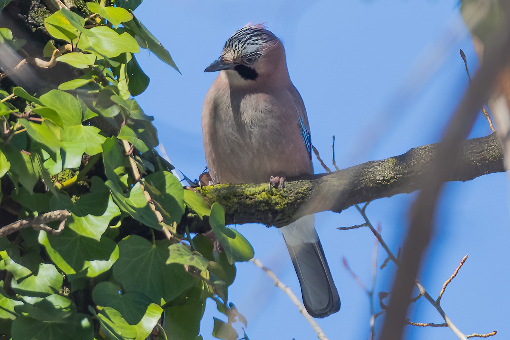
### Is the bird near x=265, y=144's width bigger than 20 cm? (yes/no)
No.

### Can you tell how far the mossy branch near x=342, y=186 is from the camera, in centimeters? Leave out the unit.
71.5

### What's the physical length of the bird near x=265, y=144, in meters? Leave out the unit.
0.339

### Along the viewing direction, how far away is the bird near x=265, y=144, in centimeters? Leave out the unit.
89.7

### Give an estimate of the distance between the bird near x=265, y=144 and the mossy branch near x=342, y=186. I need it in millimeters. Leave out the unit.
198

